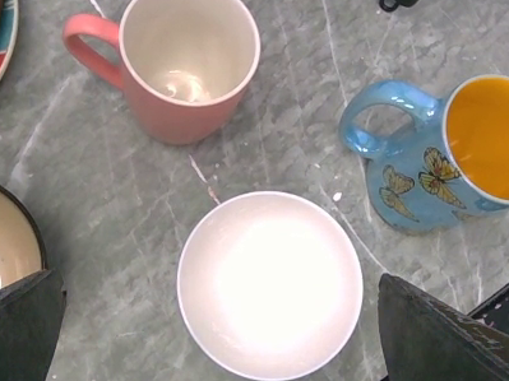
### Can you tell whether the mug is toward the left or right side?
right

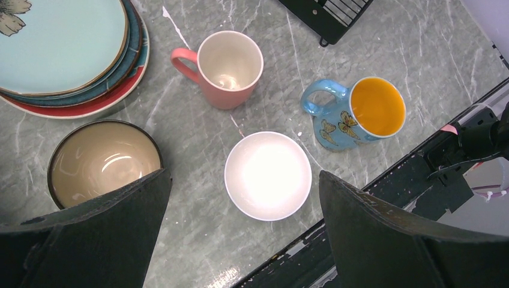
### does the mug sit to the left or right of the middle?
right

